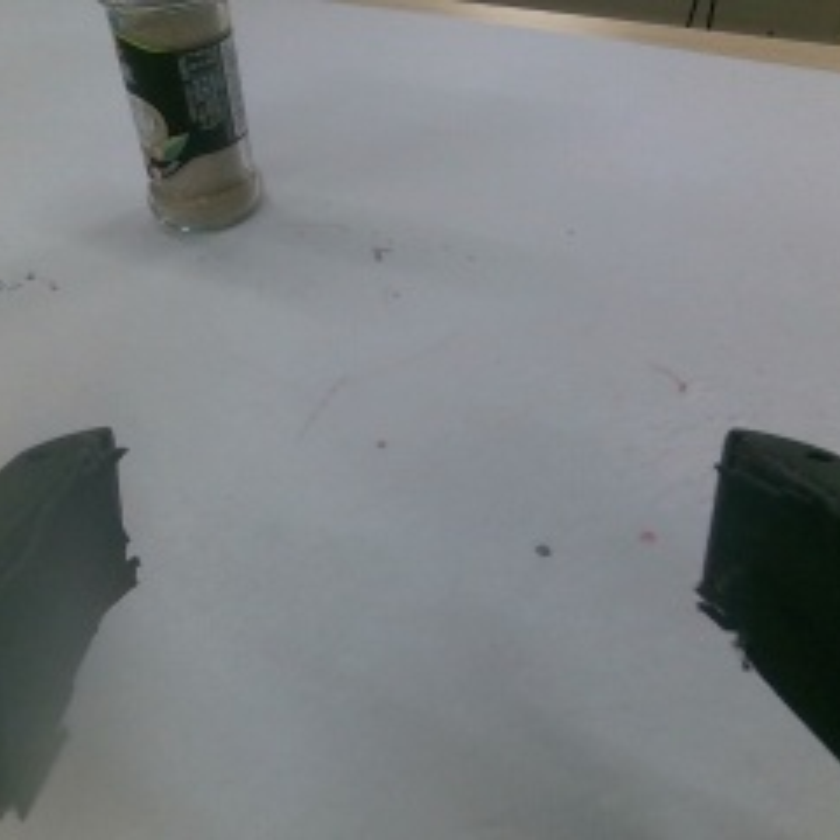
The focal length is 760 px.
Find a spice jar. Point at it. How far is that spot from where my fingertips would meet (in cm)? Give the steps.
Where the fingertips would meet: pixel (405, 463), depth ≈ 11.2 cm
Spice jar: pixel (194, 138), depth ≈ 24.5 cm
Ahead = object depth - fingertip depth = 24.5 - 11.2 = 13.3 cm
Right of the fingertips ≈ -5.8 cm
Down from the fingertips ≈ -9.7 cm
Distance = √(ahead² + right² + down²) = √(13.3² + (-5.8)² + (-9.7)²) = 17.5 cm
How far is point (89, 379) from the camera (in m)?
0.211
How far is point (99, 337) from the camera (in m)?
0.225
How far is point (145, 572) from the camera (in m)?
0.161
